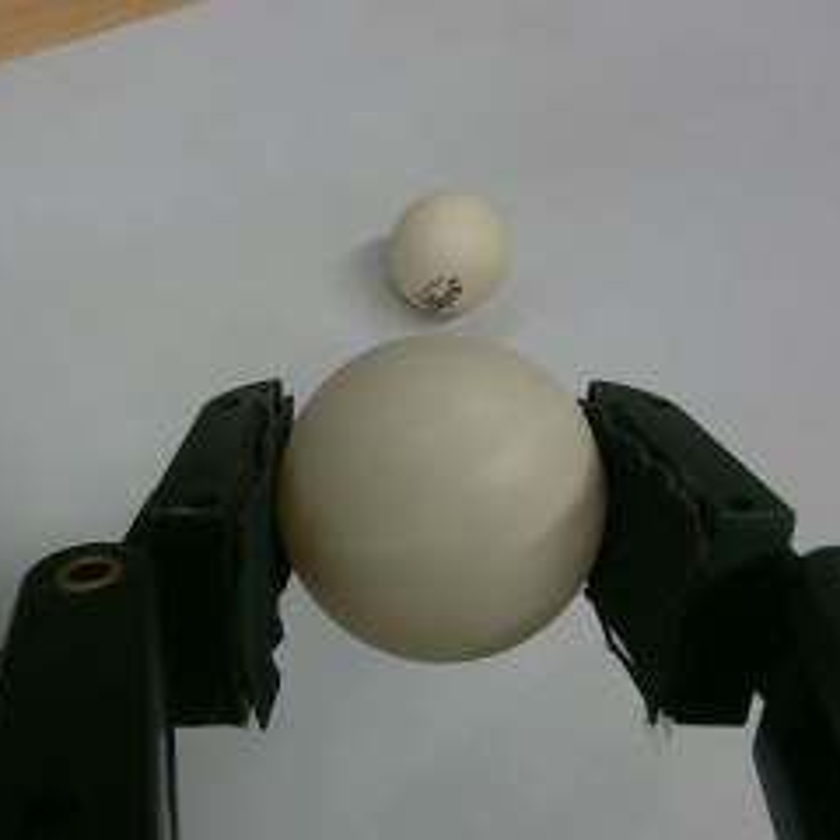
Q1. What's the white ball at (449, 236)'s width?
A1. 3.9 centimetres

